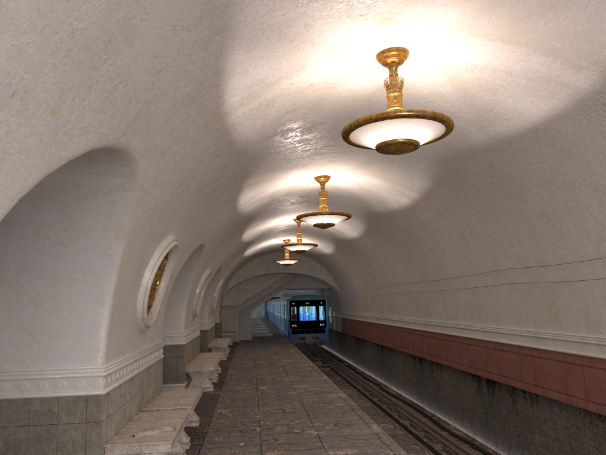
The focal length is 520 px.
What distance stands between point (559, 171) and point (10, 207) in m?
5.45

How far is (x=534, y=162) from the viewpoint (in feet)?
20.0

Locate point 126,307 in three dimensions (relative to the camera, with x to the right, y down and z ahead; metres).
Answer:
(-1.86, 0.84, 5.54)

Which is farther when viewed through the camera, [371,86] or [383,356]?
[383,356]

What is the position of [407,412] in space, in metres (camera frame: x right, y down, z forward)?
(2.43, 4.31, 12.23)

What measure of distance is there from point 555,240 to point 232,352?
14.3 metres

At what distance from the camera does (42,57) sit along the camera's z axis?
7.30 ft

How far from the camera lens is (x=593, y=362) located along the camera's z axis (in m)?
6.51

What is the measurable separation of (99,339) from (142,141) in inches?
83.1

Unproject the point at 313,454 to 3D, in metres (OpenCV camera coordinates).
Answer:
(0.13, 2.64, 6.11)

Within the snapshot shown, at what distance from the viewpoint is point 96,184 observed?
4.26m

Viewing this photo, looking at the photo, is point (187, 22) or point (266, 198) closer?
point (187, 22)

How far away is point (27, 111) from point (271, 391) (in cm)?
906

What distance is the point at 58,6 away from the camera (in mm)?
2119

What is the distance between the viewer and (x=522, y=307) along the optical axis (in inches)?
320

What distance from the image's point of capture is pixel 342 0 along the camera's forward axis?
3822 mm

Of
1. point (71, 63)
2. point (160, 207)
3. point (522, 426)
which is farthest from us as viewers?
point (522, 426)

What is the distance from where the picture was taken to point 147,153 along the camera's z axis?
4075 millimetres

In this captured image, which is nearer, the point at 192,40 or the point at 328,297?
the point at 192,40

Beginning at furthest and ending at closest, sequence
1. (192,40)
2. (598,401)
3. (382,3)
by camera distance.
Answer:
(598,401)
(382,3)
(192,40)

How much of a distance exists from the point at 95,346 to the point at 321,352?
22.9 meters

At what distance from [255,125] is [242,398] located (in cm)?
600

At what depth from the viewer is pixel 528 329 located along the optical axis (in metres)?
8.00
